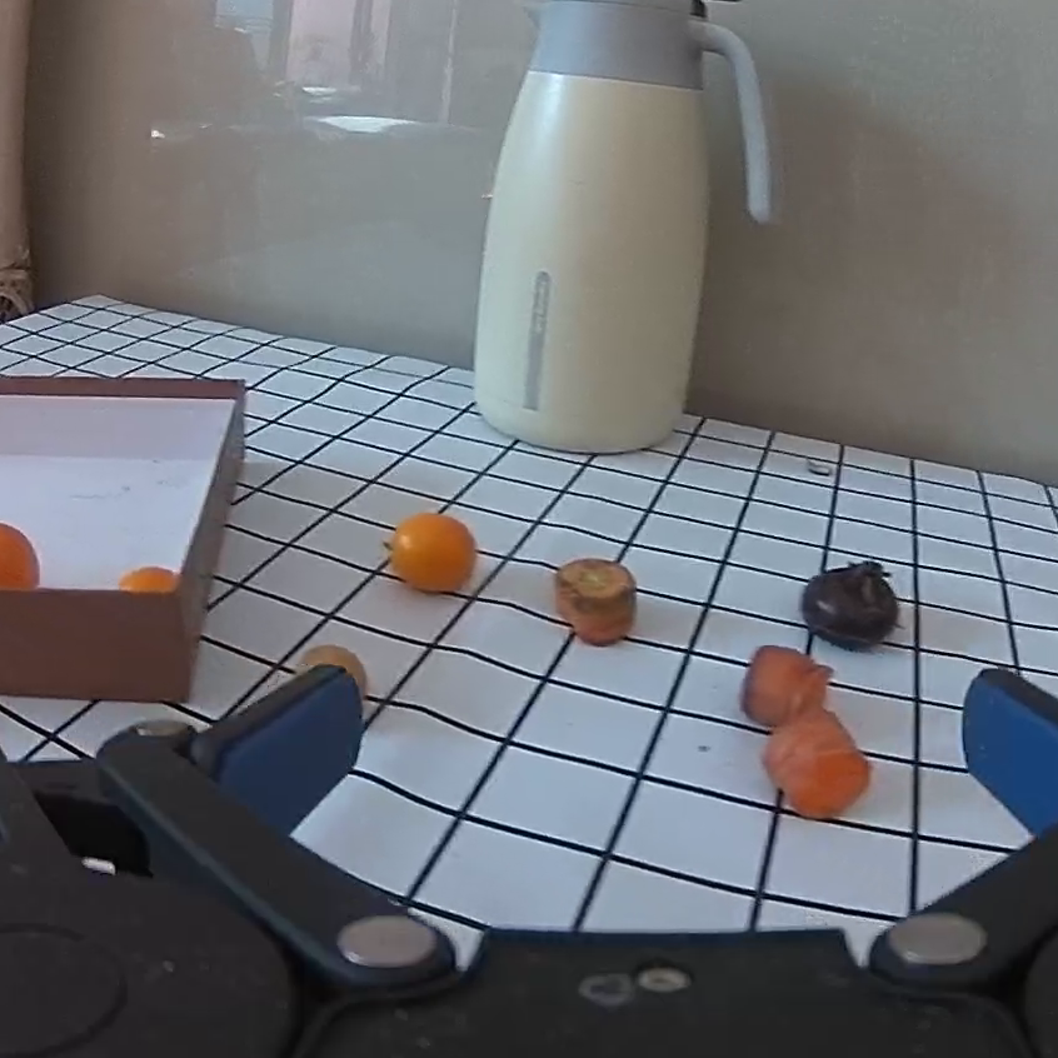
A person stands in front of the camera, facing it. Which of their hands, right or left, is nearer to the dark purple round fruit at [852, 603]?
Left.
If every pixel's x were replaced by width minus x, which side would the dark purple round fruit at [852, 603] land on, left or right?
Left.
